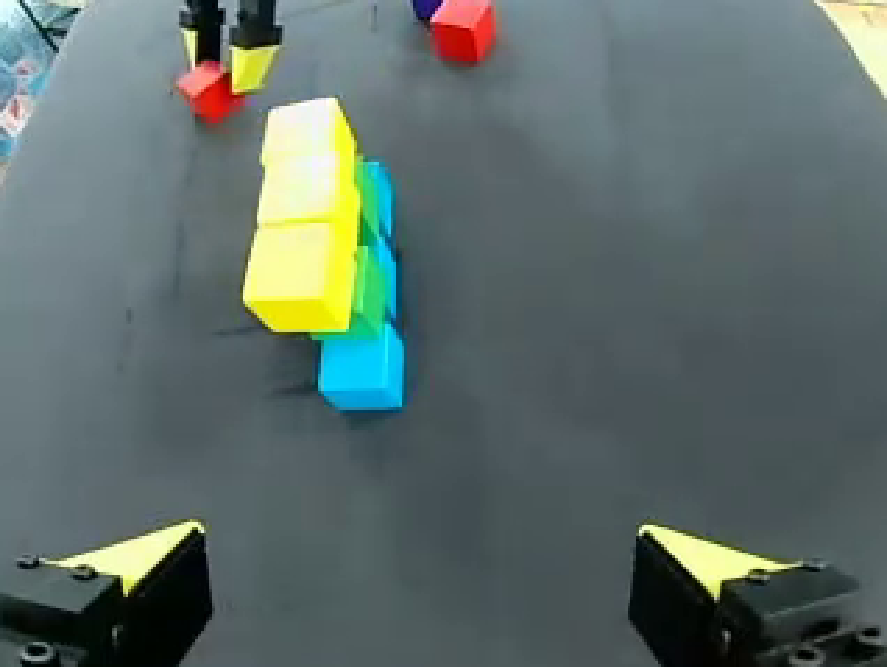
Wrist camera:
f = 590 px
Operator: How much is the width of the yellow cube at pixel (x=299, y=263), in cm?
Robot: 3.9 centimeters
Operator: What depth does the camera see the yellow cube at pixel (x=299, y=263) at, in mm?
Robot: 199 millimeters
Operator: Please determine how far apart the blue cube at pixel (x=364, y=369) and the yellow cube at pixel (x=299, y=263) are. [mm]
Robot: 61 millimeters
